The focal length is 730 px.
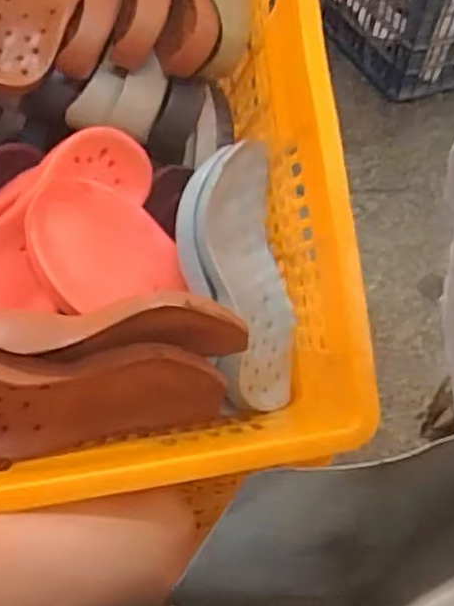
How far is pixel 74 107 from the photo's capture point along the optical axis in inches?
30.01

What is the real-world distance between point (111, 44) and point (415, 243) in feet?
2.71

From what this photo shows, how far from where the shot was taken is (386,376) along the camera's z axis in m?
1.19

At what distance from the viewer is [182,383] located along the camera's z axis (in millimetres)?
661

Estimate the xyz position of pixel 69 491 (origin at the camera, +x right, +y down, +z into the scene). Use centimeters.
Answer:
(-11.5, 13.6, 54.4)

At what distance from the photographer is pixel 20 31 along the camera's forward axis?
73.2 centimetres

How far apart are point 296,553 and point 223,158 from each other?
346mm

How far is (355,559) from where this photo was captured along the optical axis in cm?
55.7

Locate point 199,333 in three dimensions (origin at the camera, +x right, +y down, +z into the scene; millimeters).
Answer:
(-24, 26, 644)

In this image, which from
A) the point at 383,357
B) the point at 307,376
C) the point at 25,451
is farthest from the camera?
the point at 383,357

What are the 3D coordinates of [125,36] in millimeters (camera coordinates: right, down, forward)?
(-101, -266, 705)

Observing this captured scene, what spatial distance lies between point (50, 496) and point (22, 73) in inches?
16.66

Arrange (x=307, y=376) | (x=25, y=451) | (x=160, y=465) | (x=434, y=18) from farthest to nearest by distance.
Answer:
(x=434, y=18), (x=307, y=376), (x=25, y=451), (x=160, y=465)

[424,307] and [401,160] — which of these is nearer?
[424,307]

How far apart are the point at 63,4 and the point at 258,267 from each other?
0.34 meters

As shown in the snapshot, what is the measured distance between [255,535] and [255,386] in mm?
203

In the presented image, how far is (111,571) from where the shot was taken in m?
0.56

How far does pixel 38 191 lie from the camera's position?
0.67 m

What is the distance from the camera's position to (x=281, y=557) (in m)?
0.56

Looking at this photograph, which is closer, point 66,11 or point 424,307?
point 66,11

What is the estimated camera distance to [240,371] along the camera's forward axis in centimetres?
68.7

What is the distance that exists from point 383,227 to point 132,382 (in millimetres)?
889

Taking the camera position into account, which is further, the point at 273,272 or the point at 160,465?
the point at 273,272
